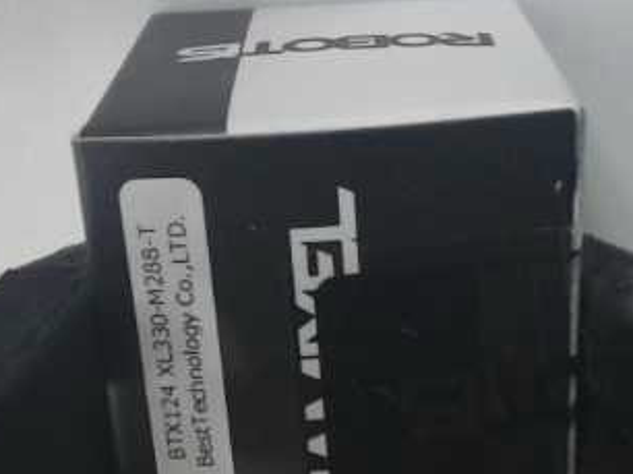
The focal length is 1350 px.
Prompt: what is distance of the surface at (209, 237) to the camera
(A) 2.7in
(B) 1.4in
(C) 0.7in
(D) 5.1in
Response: D

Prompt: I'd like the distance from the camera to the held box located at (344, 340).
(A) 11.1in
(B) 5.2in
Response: B

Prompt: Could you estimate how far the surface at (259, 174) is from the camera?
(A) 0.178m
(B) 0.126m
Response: B

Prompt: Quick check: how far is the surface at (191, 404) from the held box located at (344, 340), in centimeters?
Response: 1.7cm

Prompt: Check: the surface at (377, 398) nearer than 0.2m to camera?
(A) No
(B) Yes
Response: B

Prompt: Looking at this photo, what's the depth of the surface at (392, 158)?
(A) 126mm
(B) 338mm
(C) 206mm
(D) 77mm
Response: A

